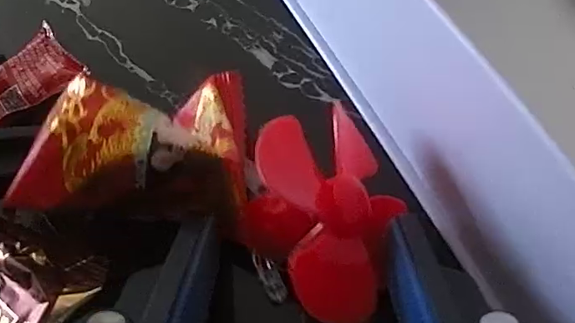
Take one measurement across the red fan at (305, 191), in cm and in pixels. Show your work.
True size ≈ 5.2 cm
Edges: (264, 125), (376, 306)
Size in the image = √((376 − 264)² + (306 − 125)²) = 213 px
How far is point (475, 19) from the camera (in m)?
0.181
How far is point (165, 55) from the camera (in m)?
0.175
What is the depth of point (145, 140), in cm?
11.2
